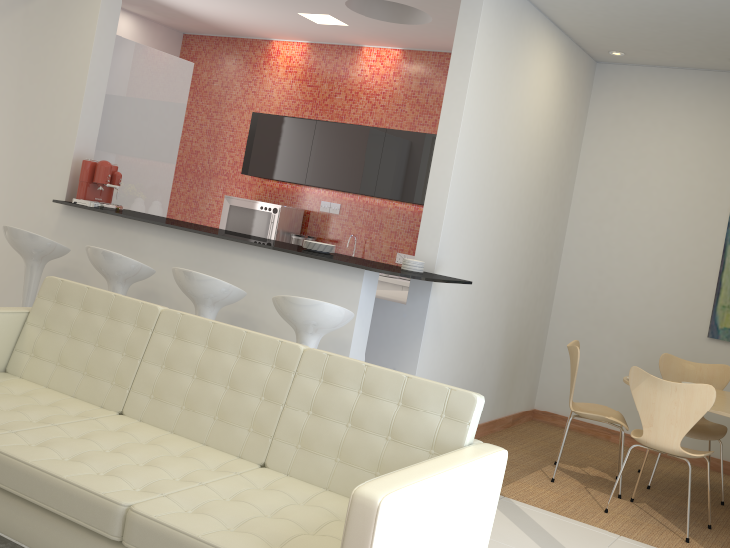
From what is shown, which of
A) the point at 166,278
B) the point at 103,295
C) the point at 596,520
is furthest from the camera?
the point at 166,278

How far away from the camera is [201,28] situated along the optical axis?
31.3ft

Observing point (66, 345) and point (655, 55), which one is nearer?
point (66, 345)

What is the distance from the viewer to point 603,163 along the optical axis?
7548 mm

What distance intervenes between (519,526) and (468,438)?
182 centimetres

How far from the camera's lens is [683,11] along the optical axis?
5.67 meters

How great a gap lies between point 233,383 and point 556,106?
4.22 meters

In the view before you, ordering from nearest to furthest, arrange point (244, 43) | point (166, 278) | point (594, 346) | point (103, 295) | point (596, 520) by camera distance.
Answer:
point (103, 295) < point (596, 520) < point (166, 278) < point (594, 346) < point (244, 43)

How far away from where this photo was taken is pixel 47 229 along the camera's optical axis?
646 centimetres

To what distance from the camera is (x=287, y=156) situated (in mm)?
8794

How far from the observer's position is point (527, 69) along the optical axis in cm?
628

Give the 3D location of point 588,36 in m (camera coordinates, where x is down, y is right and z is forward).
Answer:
(-1.86, 1.75, 6.79)

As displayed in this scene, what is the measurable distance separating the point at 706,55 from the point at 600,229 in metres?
1.69

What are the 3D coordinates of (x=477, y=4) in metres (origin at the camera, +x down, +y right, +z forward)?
(-1.71, 0.71, 5.49)

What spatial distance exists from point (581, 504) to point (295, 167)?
4.59m

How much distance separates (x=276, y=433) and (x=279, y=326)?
74.5 inches

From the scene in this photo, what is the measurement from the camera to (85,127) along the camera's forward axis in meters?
6.40

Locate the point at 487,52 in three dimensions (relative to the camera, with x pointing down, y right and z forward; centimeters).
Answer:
(-144, 80, 565)

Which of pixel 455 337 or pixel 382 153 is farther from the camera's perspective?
pixel 382 153

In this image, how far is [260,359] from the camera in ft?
12.1

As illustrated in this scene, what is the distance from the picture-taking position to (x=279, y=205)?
8683 mm

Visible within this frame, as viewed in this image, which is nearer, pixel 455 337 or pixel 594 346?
pixel 455 337

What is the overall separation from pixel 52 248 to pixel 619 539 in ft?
12.9
